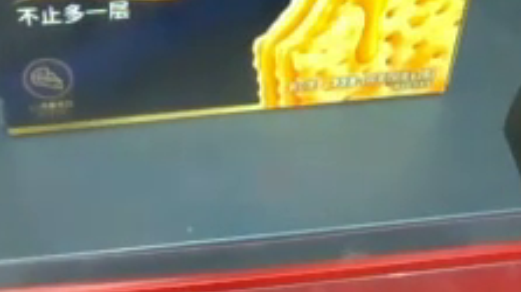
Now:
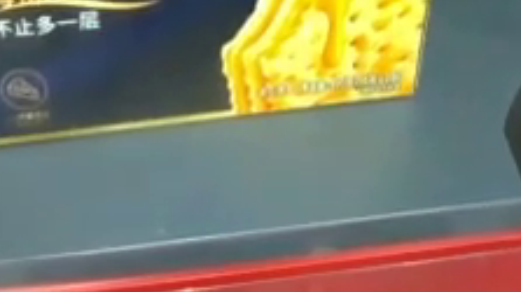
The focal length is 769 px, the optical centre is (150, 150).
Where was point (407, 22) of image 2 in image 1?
[445, 18]
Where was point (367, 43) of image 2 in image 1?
[403, 39]
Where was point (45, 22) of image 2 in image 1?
[73, 10]
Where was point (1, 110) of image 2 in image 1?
[23, 99]
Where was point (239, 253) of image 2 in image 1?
[270, 256]
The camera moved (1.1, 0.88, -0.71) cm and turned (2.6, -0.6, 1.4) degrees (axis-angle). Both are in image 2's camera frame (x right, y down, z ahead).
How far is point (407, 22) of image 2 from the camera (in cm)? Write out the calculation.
Same point in image 1: (445, 18)
Lens distortion: small
Without the rotation = (445, 18) rotated by (-2.6, 0.6, -1.4) degrees = (449, 46)
Parallax in x = 449 - 407 = 42 px
Pixels from centre = 449 - 150 = 299 px
Depth = (focal length * move right - pixels from centre * move ahead) / parallax = (769 * 1.1 - 299 * (-0.71)) / 42 = (845.9 - (-212.29)) / 42 = 1058.19 / 42 = 25.2 cm
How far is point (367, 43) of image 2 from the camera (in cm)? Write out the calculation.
Same point in image 1: (403, 39)
Lens distortion: small
Without the rotation = (403, 39) rotated by (-2.6, 0.6, -1.4) degrees = (408, 68)
Parallax in x = 408 - 367 = 41 px
Pixels from centre = 408 - 150 = 258 px
Depth = (focal length * move right - pixels from centre * move ahead) / parallax = (769 * 1.1 - 258 * (-0.71)) / 41 = (845.9 - (-183.18)) / 41 = 1029.08 / 41 = 25.1 cm
